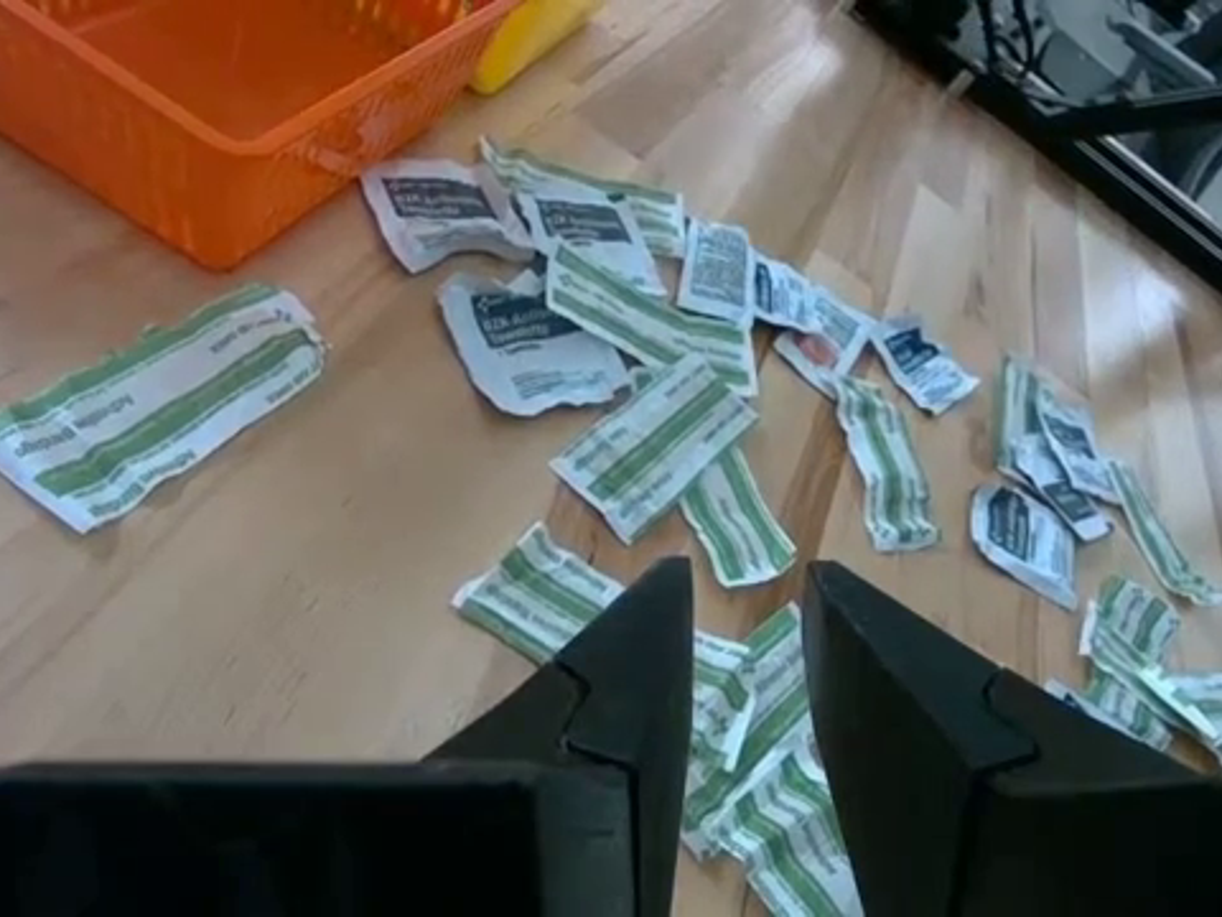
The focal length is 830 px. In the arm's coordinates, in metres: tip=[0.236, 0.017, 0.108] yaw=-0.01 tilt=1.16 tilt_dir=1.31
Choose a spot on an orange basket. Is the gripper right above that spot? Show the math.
Orange basket: pixel (115, 98)
Where the gripper would land: (480, 848)
Error right in the image ≈ -0.125 m
Error up in the image ≈ 0.123 m
Image right, in the arm's axes = (cos(yaw), sin(yaw)) = (cos(-0.01), sin(-0.01)) = (1.000, -0.010)
Image up, in the arm's axes = (-sin(yaw), cos(yaw)) = (0.010, 1.000)
Move = error right × image right + error up × image up = -0.125 × (1.000, -0.010) + 0.123 × (0.010, 1.000) = (-0.124, 0.124) m
New position = tip + move = (0.236, 0.017) + (-0.124, 0.124) = (0.112, 0.141) m
Distance to move = √((-0.124)² + 0.124²) = 0.175 m
Lined up (within 0.02 m)? 0.175 ≥ 0.02, so no
